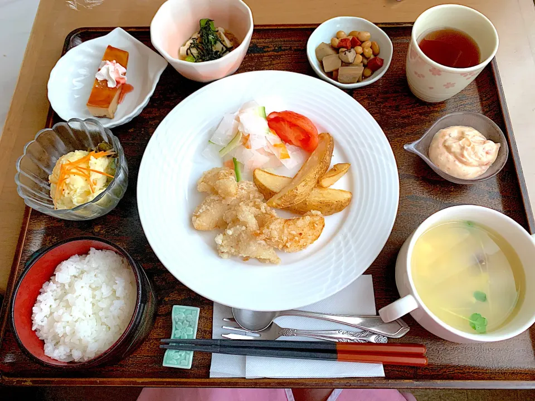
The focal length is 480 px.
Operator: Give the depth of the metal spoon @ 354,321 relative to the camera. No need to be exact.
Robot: 16 inches.
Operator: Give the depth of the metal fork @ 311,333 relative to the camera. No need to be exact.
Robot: 16 inches.
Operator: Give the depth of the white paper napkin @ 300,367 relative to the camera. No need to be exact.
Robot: 16 inches.
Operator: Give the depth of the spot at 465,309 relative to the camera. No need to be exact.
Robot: 16 inches.
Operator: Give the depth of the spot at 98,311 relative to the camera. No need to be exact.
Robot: 16 inches.
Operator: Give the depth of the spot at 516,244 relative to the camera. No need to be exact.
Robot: 16 inches.
